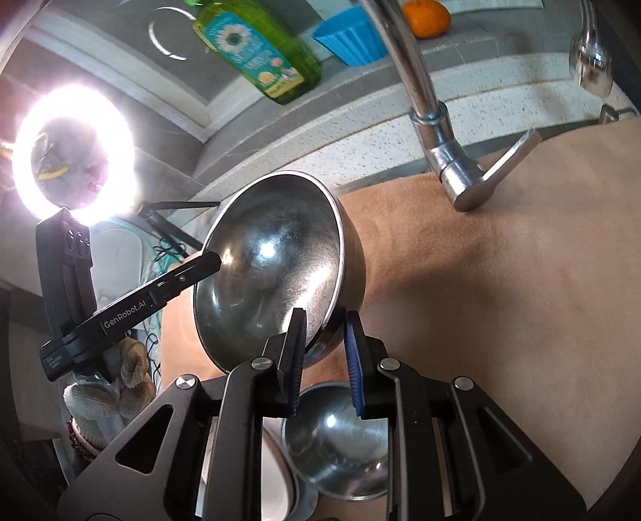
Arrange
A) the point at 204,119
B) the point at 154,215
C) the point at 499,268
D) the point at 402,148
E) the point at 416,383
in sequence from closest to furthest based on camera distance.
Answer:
the point at 416,383 → the point at 499,268 → the point at 402,148 → the point at 154,215 → the point at 204,119

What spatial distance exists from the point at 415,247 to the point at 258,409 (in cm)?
19.1

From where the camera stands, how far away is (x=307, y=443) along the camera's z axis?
0.174 metres

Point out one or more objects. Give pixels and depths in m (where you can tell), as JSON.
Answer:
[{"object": "small steel bowl", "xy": [341, 441], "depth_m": 0.178}, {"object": "ring light", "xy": [72, 152]}, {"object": "chrome faucet", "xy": [425, 100], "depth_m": 0.152}, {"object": "white plate", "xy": [273, 481]}]

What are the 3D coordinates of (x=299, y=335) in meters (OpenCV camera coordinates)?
(-0.009, 0.035, 0.102)

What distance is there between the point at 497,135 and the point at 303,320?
0.306 meters

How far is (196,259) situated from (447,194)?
0.220 m

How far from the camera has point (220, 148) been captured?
0.424m

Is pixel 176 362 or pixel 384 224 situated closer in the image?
pixel 384 224

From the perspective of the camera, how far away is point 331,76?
0.974 ft

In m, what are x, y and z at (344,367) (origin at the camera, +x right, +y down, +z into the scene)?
(0.021, 0.105, 0.213)

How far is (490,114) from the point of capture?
0.232 meters

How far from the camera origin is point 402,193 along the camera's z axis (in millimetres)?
236

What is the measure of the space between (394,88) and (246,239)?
28.0cm

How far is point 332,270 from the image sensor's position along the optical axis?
0.166 meters

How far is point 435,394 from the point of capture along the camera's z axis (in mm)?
65

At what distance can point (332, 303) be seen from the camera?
0.115 m

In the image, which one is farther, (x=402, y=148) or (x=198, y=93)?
(x=198, y=93)
